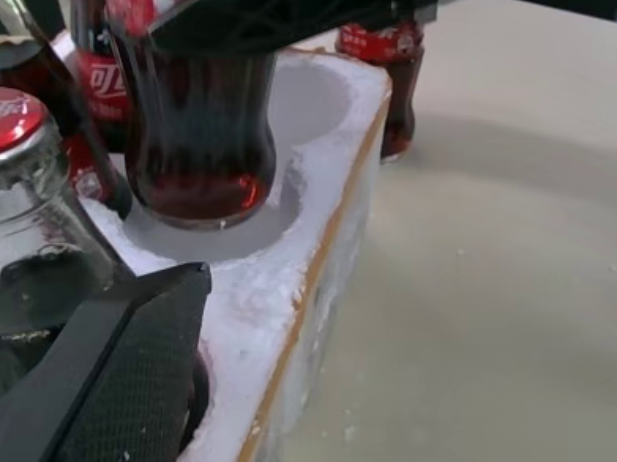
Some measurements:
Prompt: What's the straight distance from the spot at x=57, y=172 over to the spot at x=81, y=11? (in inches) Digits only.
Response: 6.9

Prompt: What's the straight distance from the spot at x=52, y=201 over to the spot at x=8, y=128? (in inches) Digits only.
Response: 0.7

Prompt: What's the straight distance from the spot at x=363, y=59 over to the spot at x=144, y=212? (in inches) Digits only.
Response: 7.4

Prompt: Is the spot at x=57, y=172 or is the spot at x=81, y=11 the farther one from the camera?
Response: spot at x=81, y=11

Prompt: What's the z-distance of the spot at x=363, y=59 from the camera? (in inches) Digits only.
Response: 14.7

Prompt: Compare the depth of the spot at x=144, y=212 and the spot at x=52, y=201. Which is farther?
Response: spot at x=144, y=212

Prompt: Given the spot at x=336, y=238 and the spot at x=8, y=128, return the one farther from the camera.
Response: spot at x=336, y=238

